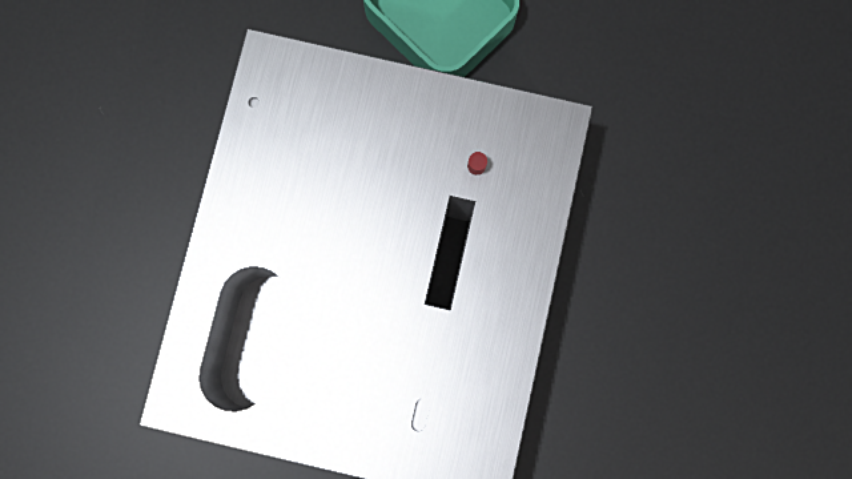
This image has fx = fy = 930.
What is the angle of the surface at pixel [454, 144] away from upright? 90 degrees
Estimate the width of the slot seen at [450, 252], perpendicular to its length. 13mm
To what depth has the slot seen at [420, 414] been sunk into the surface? 4mm
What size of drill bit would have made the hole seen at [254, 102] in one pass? 6mm
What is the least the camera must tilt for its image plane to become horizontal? 8 degrees
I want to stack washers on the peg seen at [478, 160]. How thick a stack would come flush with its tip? 12mm
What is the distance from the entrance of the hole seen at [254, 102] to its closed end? 4mm
